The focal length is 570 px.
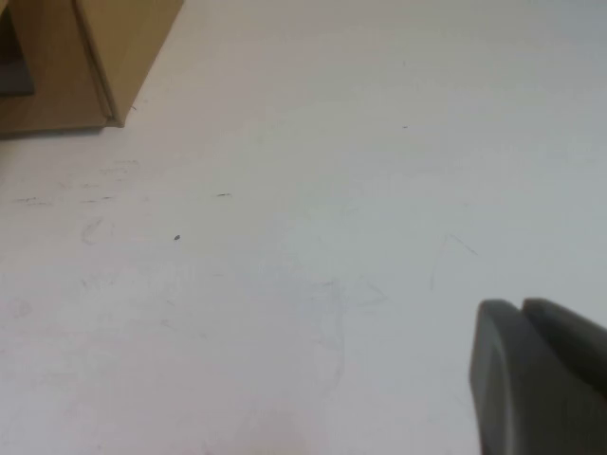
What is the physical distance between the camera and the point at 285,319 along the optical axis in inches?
11.27

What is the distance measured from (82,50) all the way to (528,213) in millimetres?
311

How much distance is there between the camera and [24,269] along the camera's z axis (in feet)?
1.080

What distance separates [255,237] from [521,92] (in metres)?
0.247

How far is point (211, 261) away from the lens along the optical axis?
1.059 feet

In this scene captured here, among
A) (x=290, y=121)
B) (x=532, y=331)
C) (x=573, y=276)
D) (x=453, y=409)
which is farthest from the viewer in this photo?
(x=290, y=121)

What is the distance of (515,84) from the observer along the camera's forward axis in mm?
447

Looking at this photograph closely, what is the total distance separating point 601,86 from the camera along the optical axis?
1.437 feet

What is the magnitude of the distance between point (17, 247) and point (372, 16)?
40.4 cm

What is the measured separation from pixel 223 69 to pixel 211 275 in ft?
0.842

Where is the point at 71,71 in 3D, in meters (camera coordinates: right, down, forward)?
(-0.158, -0.115, 0.408)

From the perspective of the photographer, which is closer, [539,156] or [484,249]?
[484,249]

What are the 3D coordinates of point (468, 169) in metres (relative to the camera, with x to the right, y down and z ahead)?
(0.111, -0.042, 0.370)

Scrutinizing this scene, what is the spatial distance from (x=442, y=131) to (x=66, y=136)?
0.279 metres

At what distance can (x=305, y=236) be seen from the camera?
33.2cm

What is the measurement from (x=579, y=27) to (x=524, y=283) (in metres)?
0.339

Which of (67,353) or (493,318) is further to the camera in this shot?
(67,353)

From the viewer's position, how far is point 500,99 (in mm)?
434

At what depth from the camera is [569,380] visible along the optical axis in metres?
0.069

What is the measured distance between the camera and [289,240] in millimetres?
331

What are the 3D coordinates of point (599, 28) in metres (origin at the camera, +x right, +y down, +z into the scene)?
(0.272, -0.184, 0.517)

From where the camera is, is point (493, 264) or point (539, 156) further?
point (539, 156)

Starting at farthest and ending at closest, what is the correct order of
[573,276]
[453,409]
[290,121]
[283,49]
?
[283,49] → [290,121] → [573,276] → [453,409]
